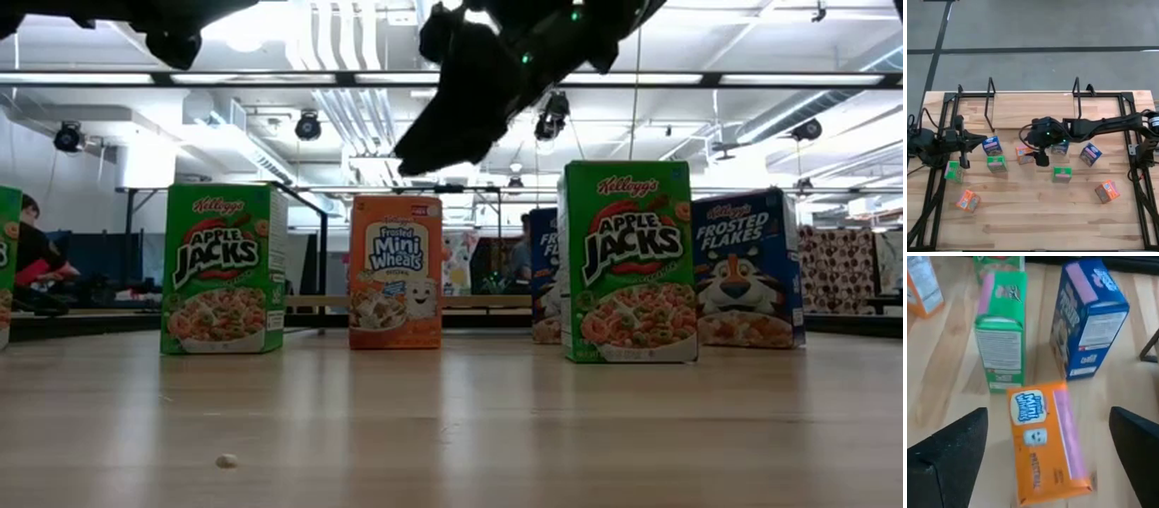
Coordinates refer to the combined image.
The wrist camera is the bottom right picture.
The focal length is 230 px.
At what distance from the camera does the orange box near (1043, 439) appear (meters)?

Somewhere near 0.133 m.

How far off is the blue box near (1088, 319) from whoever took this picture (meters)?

The depth is 0.201 m.

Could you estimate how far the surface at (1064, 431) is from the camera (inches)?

Maybe 5.4 in.

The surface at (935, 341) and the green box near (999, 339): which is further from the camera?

The more distant is the surface at (935, 341).

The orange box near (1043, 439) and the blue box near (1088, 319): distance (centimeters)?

Close to 12.0 cm.

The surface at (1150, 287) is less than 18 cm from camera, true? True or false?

False.

